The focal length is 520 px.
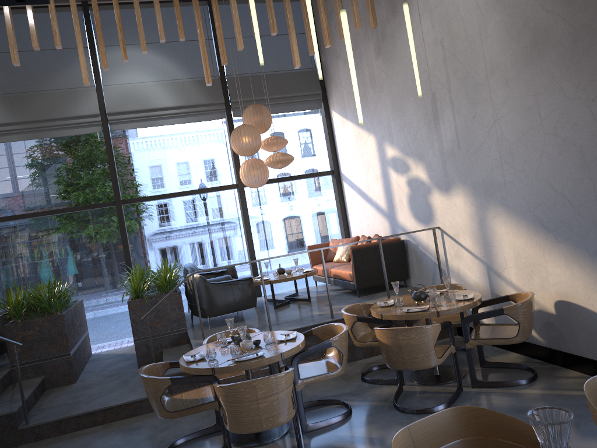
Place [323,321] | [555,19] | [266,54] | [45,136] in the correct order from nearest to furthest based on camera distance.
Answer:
[555,19]
[323,321]
[45,136]
[266,54]

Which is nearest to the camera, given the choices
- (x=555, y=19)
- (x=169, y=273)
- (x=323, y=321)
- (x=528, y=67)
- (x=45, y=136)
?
(x=555, y=19)

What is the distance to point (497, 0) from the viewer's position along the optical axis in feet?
16.2

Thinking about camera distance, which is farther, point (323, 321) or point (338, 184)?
point (338, 184)

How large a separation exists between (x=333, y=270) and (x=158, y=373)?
404 cm

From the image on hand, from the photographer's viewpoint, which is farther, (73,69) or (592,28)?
(73,69)

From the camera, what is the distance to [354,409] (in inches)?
184

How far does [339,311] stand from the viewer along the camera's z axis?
6.58m

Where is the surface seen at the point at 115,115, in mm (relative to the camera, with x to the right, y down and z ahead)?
(-3027, -1791, 8564)

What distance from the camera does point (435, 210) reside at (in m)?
6.59

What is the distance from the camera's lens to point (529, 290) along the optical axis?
5.15m

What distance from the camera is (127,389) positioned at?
5.88m

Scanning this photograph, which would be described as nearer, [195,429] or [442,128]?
[195,429]

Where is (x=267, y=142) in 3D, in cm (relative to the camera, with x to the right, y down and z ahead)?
(-48, -129, 816)

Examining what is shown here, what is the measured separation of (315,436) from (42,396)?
148 inches

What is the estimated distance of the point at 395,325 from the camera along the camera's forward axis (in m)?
6.31

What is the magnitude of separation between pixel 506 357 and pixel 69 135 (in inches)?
283

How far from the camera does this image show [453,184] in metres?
6.12

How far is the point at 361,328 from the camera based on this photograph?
18.6 feet

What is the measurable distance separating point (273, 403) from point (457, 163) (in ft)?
12.2

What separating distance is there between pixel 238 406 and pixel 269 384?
256 mm

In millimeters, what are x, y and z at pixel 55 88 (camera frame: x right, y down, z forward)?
(-3924, -2181, 8354)

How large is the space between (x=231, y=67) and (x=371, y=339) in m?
5.80
